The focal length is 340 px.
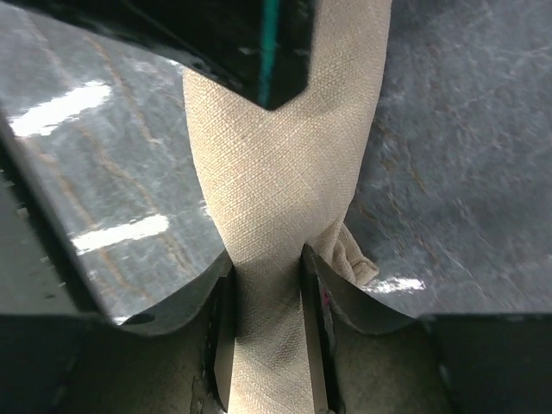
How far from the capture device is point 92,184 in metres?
0.172

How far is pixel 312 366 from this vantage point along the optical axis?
107 mm

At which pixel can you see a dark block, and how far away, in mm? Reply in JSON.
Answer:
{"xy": [250, 43], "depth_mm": 65}

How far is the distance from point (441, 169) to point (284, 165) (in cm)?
6.5

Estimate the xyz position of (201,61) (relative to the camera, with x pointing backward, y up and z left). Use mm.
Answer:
(-68, 29, 15)

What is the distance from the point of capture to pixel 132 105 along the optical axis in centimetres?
15.1

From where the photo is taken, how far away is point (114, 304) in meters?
0.199

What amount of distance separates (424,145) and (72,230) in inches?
7.22

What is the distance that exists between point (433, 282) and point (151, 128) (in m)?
0.143

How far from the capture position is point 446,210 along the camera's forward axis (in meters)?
0.134

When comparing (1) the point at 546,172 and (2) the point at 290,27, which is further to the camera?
(1) the point at 546,172

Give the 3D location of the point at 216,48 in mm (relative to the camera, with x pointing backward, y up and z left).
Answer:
(-65, 31, 11)

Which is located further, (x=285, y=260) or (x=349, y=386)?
(x=285, y=260)

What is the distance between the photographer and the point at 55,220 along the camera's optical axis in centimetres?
18.8

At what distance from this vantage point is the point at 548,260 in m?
0.132

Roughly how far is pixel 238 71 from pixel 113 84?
10.6cm

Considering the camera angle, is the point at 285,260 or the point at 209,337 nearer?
the point at 209,337

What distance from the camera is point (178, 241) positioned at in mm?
172
